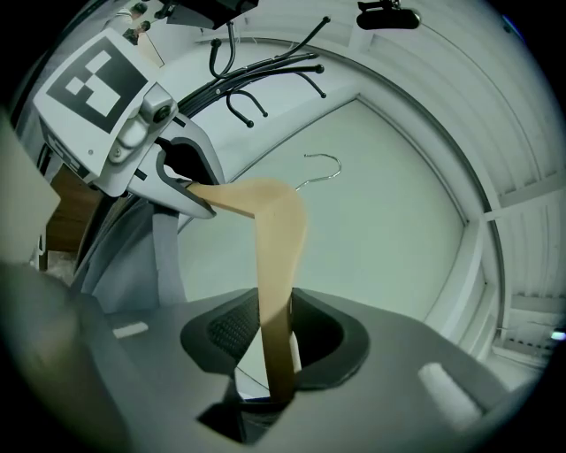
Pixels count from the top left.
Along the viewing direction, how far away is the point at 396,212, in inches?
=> Roughly 27.1 inches.
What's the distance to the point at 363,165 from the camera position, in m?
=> Roughly 0.739 meters.
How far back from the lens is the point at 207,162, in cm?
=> Roughly 13.3 centimeters.
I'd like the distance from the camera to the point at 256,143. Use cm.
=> Roughly 65.3 centimeters.
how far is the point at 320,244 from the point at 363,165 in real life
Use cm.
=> Roughly 58.5 centimeters.
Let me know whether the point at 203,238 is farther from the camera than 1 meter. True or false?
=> False.
